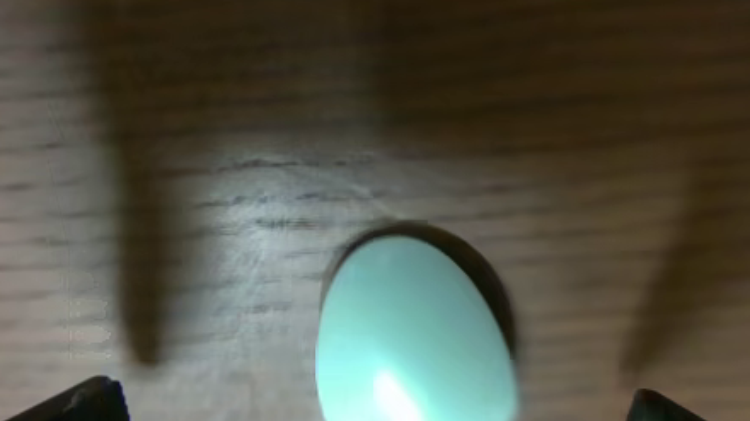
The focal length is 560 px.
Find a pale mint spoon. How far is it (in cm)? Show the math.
Location: (416, 384)
Endpoints: (317, 386), (515, 386)
Span in the image = 515 - 317 = 198 px
Physical span: about 3.4 cm
Distance from the camera = focal length * physical span / span in the image = 560 * 3.4 / 198 = 9.6 cm
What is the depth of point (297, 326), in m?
0.096
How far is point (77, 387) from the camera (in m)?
0.085
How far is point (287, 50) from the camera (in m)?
0.072
